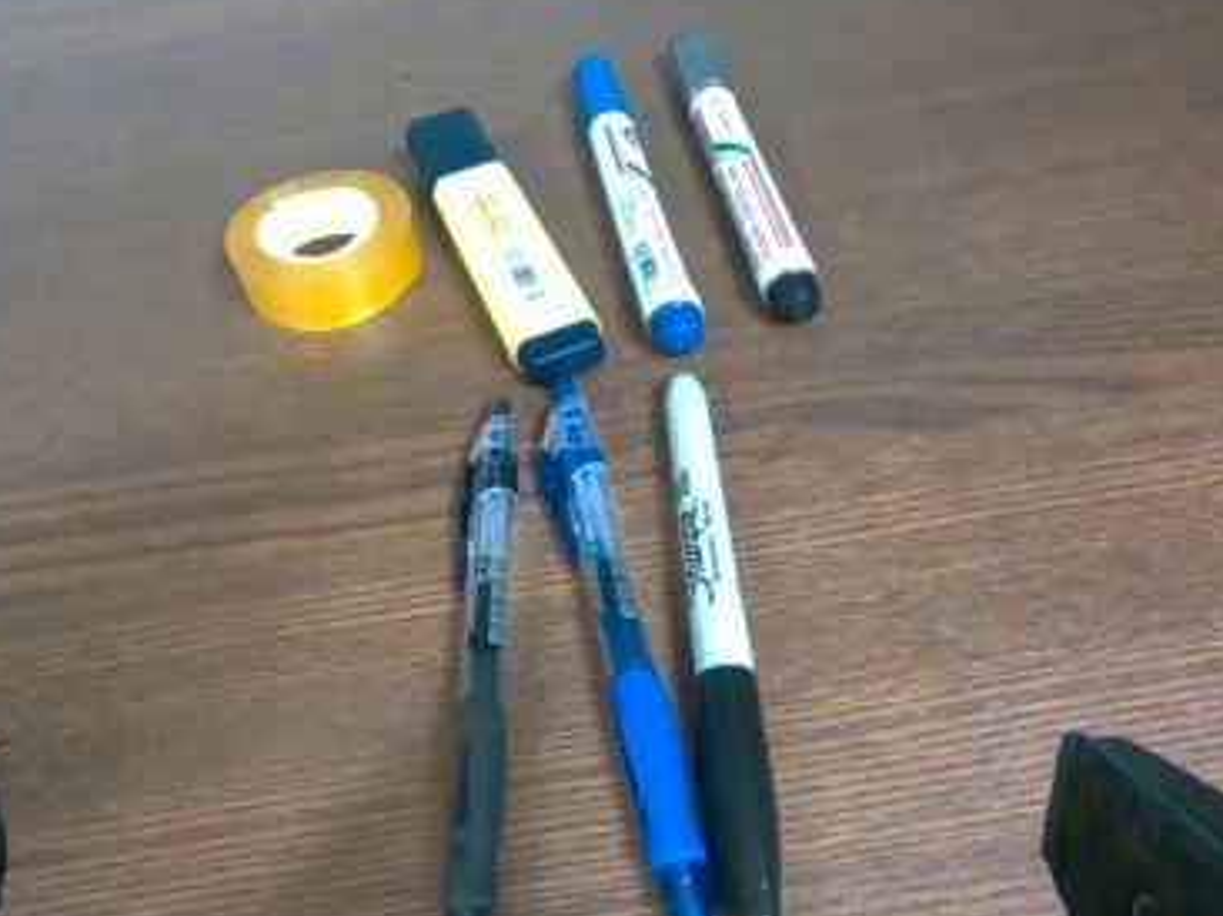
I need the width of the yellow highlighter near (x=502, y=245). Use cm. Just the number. 2.6
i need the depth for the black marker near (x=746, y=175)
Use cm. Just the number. 32.6
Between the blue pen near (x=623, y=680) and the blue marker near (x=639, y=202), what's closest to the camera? blue pen
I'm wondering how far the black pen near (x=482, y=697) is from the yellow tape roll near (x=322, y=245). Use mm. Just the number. 155
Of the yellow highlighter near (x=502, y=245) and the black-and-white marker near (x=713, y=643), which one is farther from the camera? yellow highlighter
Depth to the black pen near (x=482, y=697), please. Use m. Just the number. 0.231
